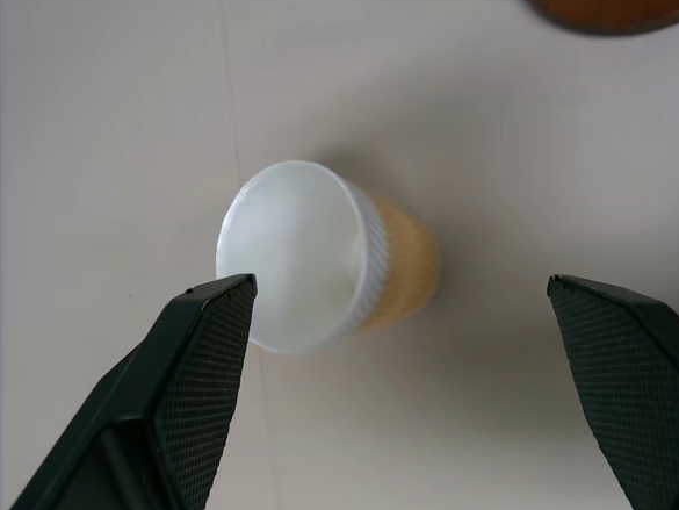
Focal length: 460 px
A string stretched from the point at <601, 381> to the point at <590, 372> would measure 0.004 meters.
Of the point at <117, 385> and the point at <590, 372>, the one sitting further away is the point at <590, 372>.
Looking at the point at <576, 357> and the point at <664, 400>, the one further back is the point at <576, 357>.
Measured from the camera, the point at <677, 418> is 0.062 meters away.
Relative to the camera, the point at <180, 302> sits at a depth of 0.077 meters.
As the crow flies, the point at <576, 357> to the point at <117, 385> is 0.085 meters.
The point at <601, 381> has a depth from the camera of 0.082 meters.
